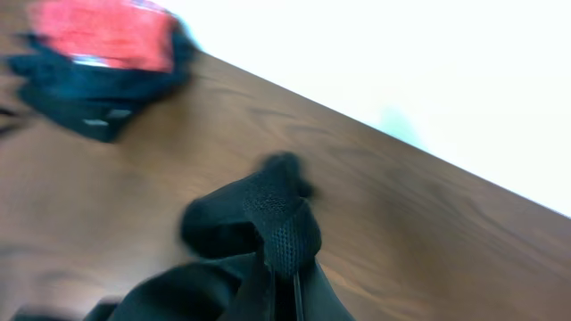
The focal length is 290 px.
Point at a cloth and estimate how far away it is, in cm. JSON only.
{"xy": [110, 34], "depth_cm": 56.8}
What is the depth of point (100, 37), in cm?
56.5
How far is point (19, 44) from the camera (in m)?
0.705
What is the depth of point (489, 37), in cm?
40.6
